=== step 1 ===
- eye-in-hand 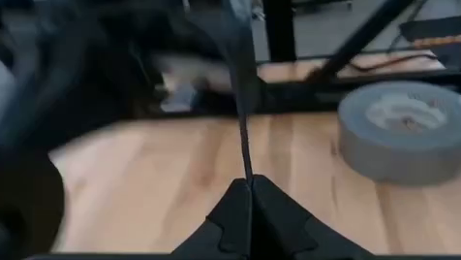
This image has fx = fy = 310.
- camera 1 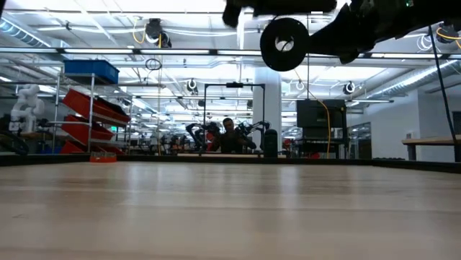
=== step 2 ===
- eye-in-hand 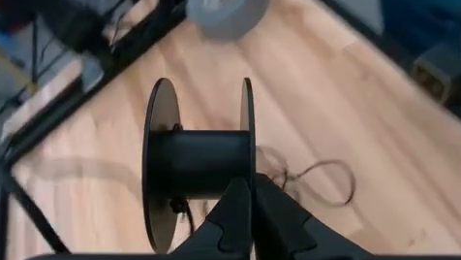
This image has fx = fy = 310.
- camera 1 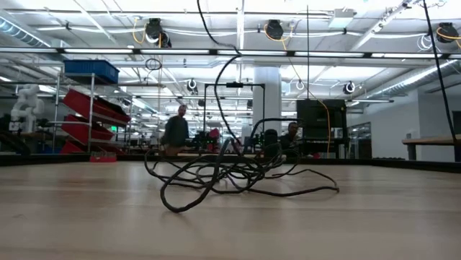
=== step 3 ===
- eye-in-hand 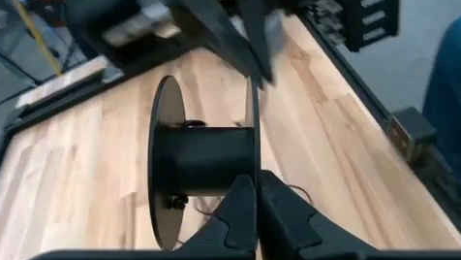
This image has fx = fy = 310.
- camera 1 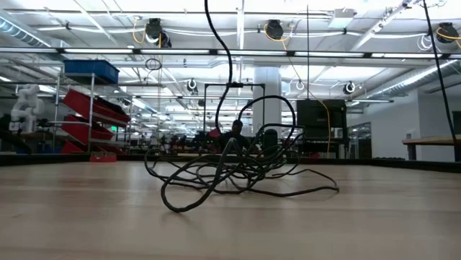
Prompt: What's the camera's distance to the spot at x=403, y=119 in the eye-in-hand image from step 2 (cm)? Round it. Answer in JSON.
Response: {"estimate_cm": 35}

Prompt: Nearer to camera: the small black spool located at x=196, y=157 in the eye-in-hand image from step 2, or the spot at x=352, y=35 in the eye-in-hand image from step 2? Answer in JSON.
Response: {"estimate": "small black spool located at x=196, y=157 in the eye-in-hand image from step 2"}

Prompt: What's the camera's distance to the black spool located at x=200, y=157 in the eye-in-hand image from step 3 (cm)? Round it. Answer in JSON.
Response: {"estimate_cm": 12}

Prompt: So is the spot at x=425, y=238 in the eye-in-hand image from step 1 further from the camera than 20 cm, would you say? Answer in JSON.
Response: {"estimate": true}

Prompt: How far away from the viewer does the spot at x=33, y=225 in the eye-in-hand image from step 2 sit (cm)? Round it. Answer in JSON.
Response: {"estimate_cm": 58}

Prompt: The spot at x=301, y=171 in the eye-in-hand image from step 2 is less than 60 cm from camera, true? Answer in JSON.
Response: {"estimate": true}

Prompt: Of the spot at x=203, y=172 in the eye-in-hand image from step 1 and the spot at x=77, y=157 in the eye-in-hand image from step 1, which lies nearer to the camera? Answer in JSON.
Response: {"estimate": "spot at x=203, y=172 in the eye-in-hand image from step 1"}

